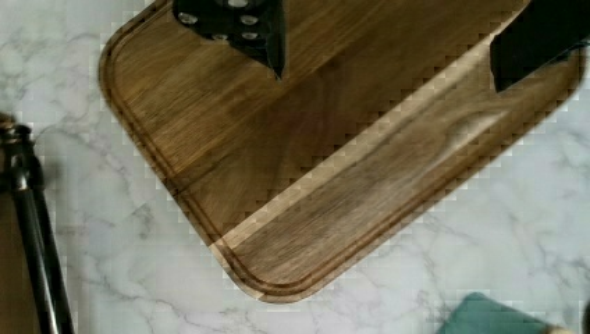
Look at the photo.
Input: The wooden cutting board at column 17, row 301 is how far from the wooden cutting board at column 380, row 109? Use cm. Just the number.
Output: 35.5
